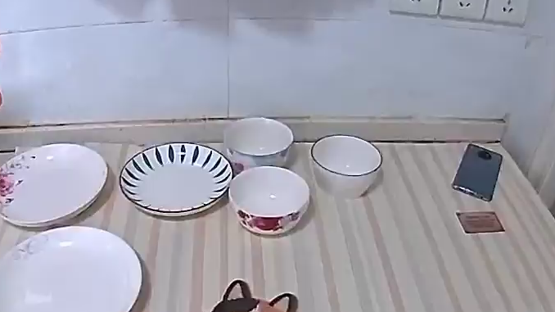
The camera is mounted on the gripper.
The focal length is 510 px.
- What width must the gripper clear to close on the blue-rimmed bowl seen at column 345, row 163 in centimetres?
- 11 centimeters.
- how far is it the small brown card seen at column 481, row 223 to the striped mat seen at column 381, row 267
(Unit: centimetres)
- 21 centimeters.
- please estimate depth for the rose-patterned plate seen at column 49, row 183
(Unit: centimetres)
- 81 centimeters.
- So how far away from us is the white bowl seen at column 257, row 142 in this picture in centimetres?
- 85 centimeters.
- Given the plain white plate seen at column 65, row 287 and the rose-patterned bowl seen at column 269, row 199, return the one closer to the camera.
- The plain white plate.
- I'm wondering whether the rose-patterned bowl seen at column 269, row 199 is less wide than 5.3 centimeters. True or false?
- False.
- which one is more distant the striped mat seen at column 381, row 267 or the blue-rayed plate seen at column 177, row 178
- The blue-rayed plate.
